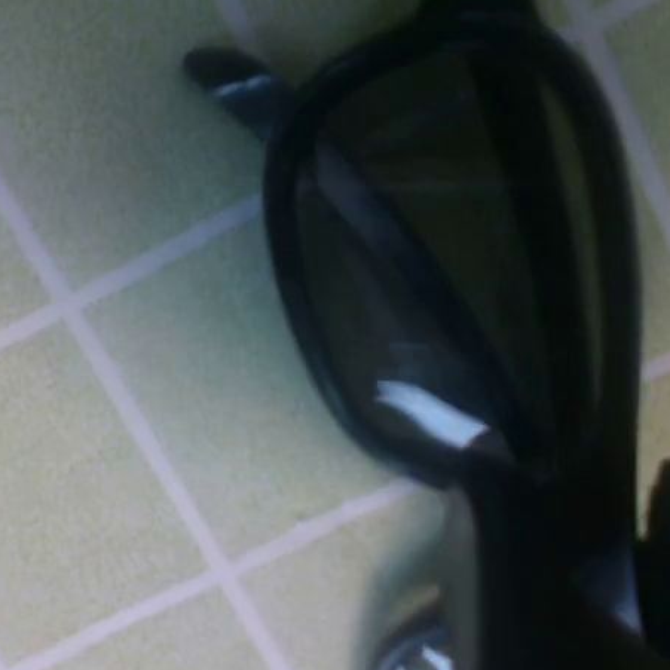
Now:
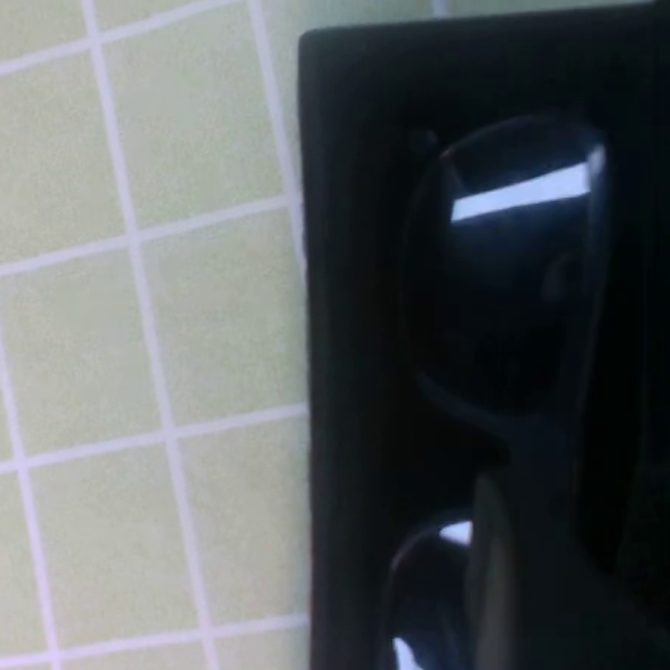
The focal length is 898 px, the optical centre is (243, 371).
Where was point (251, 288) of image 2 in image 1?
out of view
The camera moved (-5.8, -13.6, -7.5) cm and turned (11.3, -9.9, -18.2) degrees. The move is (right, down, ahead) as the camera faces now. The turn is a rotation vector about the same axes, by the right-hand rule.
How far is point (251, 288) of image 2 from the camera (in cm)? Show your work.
Match in image 1: out of view, so can't triangulate
Depth ≈ 21.3 cm
